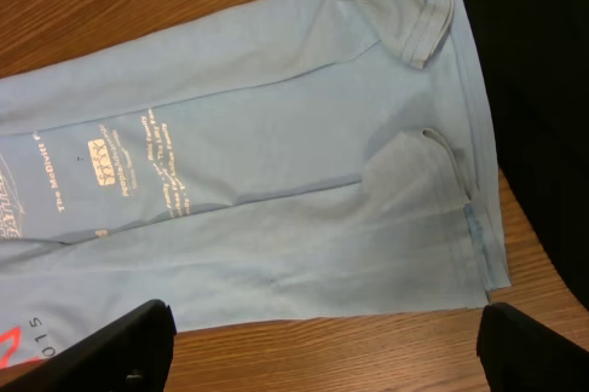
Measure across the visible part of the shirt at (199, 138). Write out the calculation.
Real span ≈ 25.2 cm
Opposite edges: (183, 24), (227, 324)
Span in pixels = √((227 − 183)² + (324 − 24)²) = 303 px
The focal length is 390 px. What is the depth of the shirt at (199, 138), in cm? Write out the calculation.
Distance = focal length × real span / span in pixels = 390 × 25.2 / 303 = 32.4 cm
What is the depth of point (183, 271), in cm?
34.2
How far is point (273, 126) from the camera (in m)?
0.304
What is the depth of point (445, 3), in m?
0.248
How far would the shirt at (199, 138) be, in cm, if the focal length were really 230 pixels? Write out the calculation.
Distance = focal length × real span / span in pixels = 230 × 25.2 / 303 = 19.1 cm
